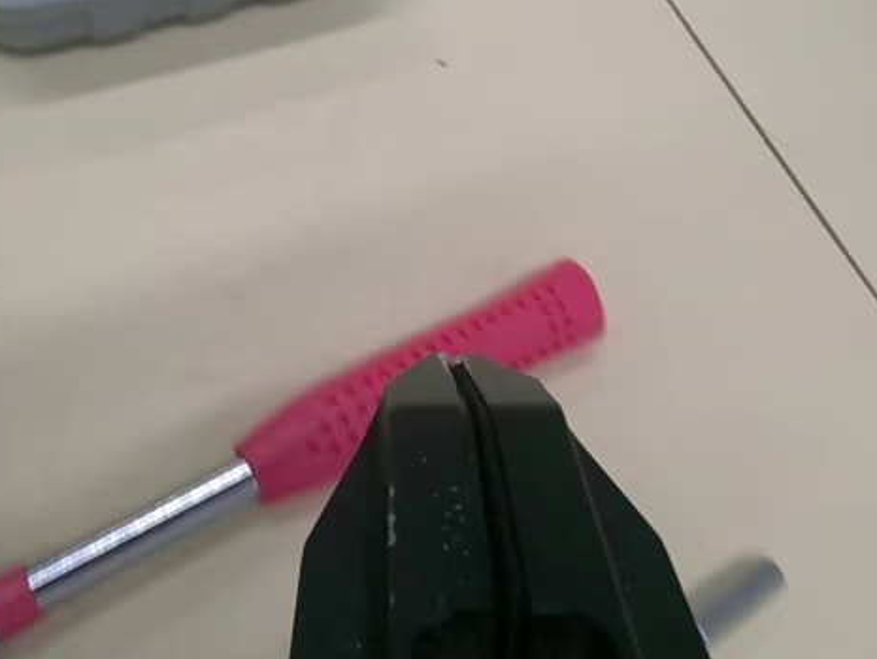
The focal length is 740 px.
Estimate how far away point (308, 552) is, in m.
0.07
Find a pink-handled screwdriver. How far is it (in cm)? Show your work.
Location: (302, 448)
Opposite edges: (268, 420), (306, 490)
Size in the image = √((306 - 268)² + (490 - 420)²) = 80 px
True size ≈ 1.7 cm
Depth = focal length · true size / size in the image = 740 · 1.7 / 80 = 15.7 cm
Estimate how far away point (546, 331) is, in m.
0.18
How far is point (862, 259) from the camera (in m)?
0.24
